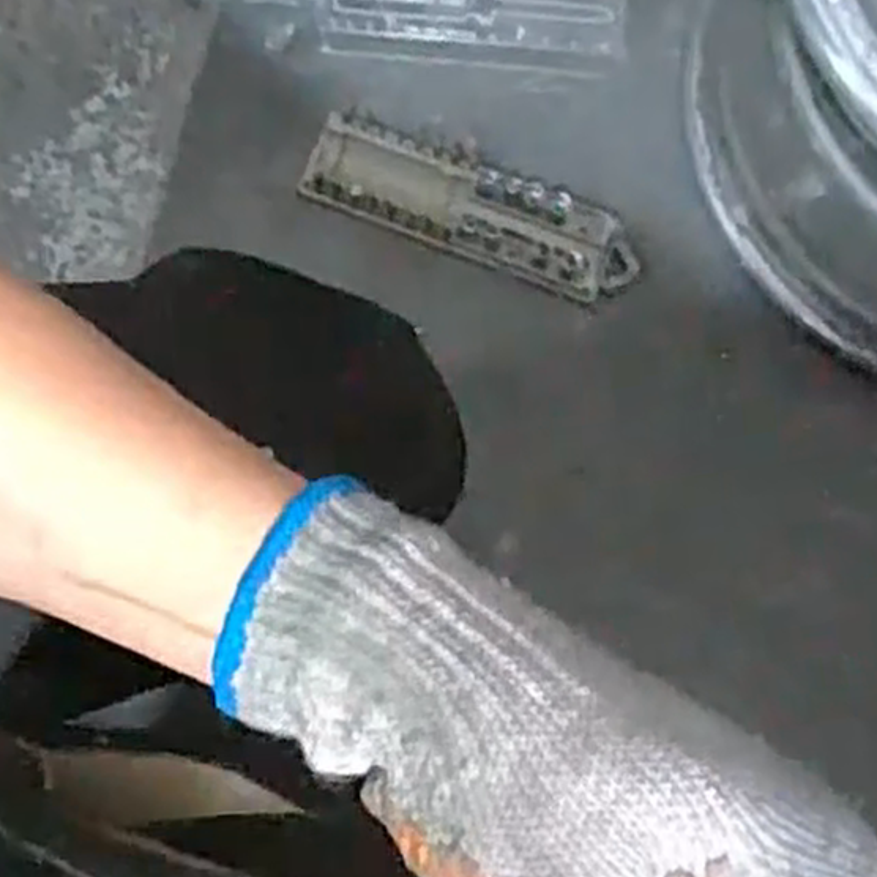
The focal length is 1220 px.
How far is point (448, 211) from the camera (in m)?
0.736
